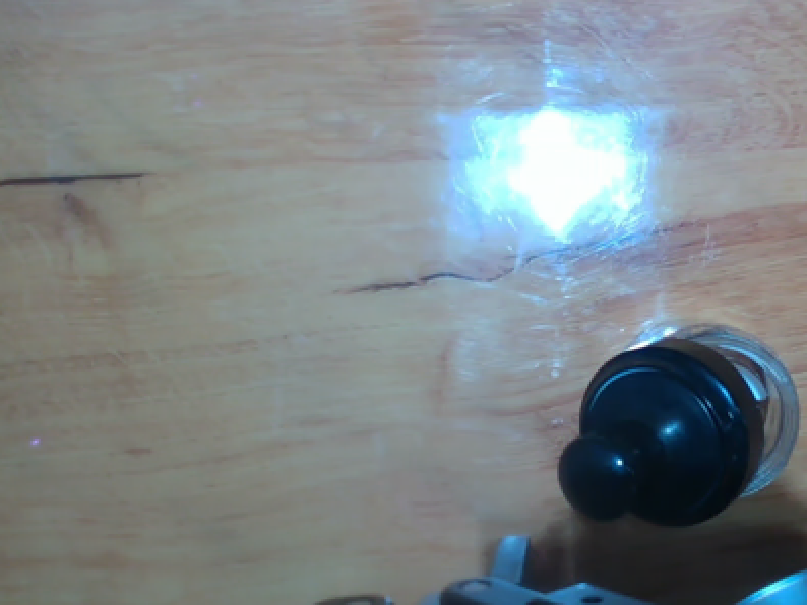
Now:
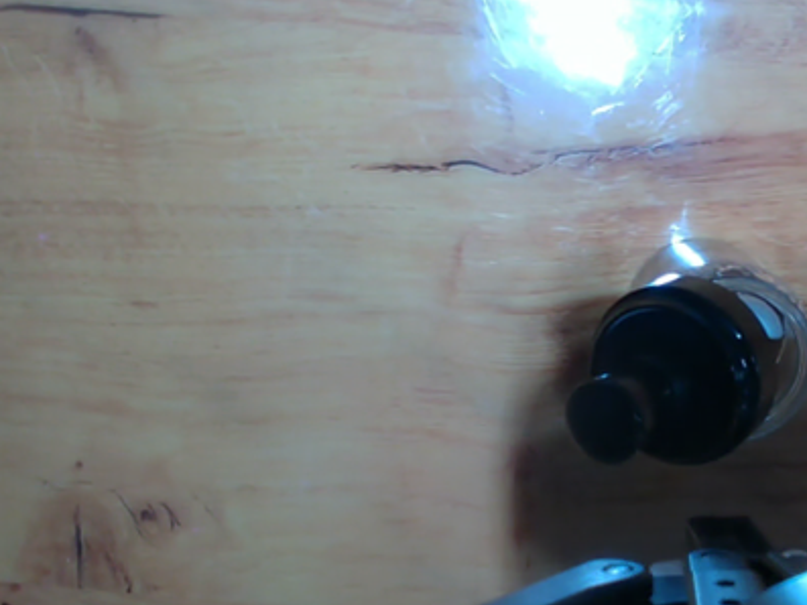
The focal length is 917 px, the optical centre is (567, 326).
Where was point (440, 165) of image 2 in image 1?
[417, 280]
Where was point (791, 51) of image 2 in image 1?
[734, 138]
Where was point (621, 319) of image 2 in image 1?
[605, 385]
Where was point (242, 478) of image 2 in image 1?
out of view
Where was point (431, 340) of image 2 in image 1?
[425, 452]
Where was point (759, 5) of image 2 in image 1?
[698, 101]
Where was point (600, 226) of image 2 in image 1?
[578, 320]
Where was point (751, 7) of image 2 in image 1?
[691, 103]
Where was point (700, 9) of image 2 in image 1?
[645, 111]
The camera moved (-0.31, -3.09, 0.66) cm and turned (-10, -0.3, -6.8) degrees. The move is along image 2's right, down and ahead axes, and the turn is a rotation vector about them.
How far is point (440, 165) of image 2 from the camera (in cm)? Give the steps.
In image 1: (417, 280)
Lens distortion: small
With the camera's turn undone = (417, 280) rotated by (10, 0.3, 6.8) degrees = (434, 99)
Disparity in y = 99 − 165 = -66 px
Pixels from centre = 99 − 326 = -227 px
Depth = (focal length × move down − pixels from centre × move ahead) ÷ disparity = (917 × (-3.09) − (-227) × 0.66) ÷ (-66) = (-2833.53 − (-149.82)) ÷ (-66) = -2683.71 ÷ (-66) = 40.7 cm
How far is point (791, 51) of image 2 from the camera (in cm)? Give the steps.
In image 1: (734, 138)
Lens distortion: small
With the camera's turn undone = (734, 138) rotated by (10, 0.3, 6.8) degrees = (780, -14)
Disparity in y = -14 − 51 = -65 px
Pixels from centre = -14 − 326 = -340 px
Depth = (focal length × move down − pixels from centre × move ahead) ÷ disparity = (917 × (-3.09) − (-340) × 0.66) ÷ (-65) = (-2833.53 − (-224.4)) ÷ (-65) = -2609.13 ÷ (-65) = 40.1 cm
